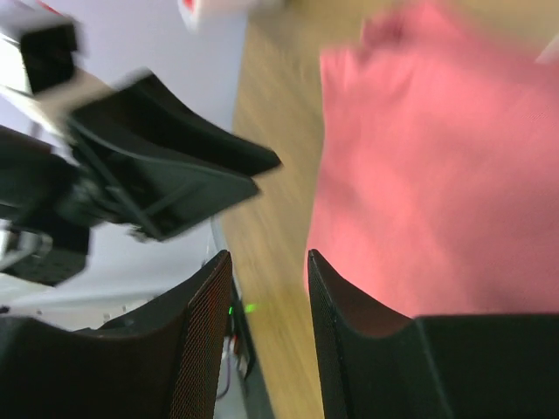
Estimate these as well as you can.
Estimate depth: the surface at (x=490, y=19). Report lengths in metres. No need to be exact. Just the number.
0.16
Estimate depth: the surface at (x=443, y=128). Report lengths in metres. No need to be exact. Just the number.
0.19
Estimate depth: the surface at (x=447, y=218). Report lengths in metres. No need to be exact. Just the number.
0.18
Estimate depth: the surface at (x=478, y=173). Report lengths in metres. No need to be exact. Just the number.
0.17
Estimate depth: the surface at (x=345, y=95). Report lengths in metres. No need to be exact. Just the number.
0.28
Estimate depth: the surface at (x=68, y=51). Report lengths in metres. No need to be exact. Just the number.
0.22
